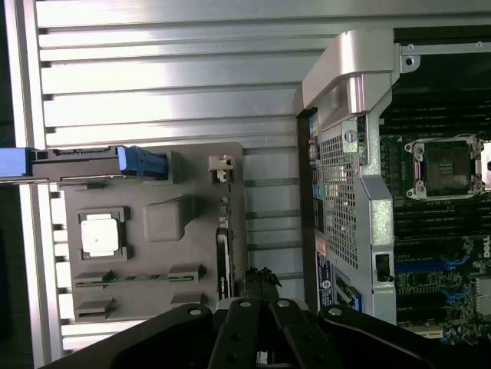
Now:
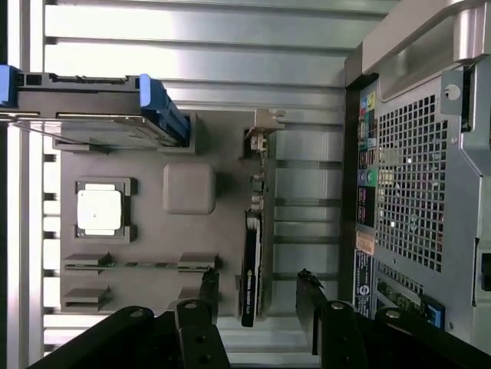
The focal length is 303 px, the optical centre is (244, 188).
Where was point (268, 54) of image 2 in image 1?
[231, 92]
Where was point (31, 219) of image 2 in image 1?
[44, 246]
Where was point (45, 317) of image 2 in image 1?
[62, 327]
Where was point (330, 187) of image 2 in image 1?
[292, 200]
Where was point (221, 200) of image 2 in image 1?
[200, 219]
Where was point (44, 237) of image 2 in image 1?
[56, 261]
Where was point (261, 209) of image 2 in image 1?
[226, 228]
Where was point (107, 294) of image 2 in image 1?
[112, 304]
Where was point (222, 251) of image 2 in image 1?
[205, 261]
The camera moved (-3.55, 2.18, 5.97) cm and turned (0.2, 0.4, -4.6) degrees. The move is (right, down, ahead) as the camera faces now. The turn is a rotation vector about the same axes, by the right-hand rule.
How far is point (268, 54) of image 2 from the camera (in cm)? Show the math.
In image 1: (231, 92)
Lens distortion: small
Without the rotation = (231, 92) rotated by (-0.2, -0.4, 4.6) degrees = (237, 92)
Shift in y = 92 - 54 = 38 px
Pixels from centre = 92 - 188 = -96 px
Depth = (focal length × move down - pixels from centre × move ahead) / shift = (303 × 2.18 - (-96) × 5.97) / 38 = (660.54 - (-573.12)) / 38 = 1233.66 / 38 = 32.5 cm
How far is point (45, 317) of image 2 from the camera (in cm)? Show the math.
In image 1: (62, 327)
Lens distortion: small
Without the rotation = (62, 327) rotated by (-0.2, -0.4, 4.6) degrees = (48, 314)
Shift in x = 48 - 45 = 3 px, too small to triangulate
Depth by eye ≈ 31.6 cm
